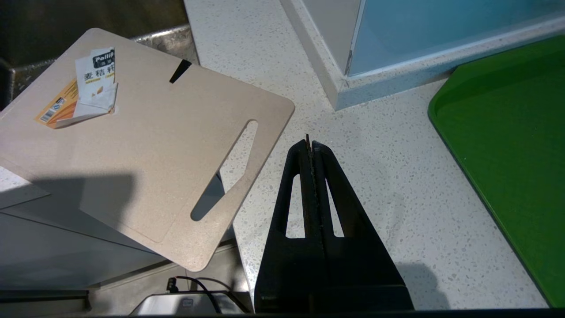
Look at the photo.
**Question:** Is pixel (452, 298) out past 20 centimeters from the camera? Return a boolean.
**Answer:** true

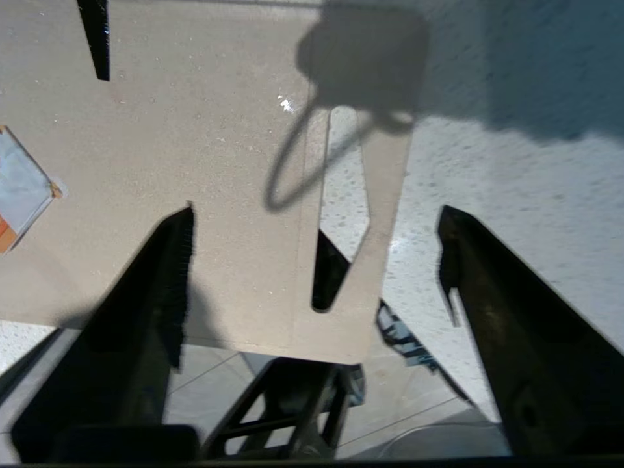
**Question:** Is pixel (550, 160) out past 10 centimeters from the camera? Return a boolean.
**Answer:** true

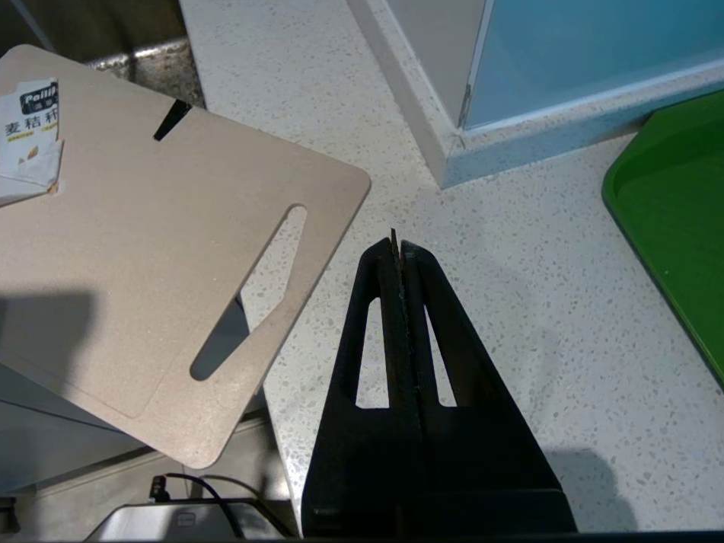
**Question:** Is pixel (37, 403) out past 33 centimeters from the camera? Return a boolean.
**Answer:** true

